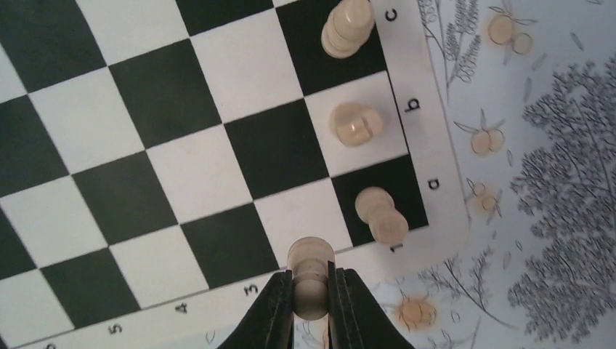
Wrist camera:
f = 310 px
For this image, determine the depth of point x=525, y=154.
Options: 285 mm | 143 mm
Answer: 143 mm
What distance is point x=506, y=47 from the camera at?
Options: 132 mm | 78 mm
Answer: 132 mm
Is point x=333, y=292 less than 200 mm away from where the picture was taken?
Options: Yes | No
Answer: Yes
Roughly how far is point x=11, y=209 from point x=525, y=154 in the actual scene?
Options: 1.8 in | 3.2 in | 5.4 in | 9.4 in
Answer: 9.4 in
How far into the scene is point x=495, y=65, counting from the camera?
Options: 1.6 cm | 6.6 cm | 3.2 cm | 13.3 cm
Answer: 13.3 cm
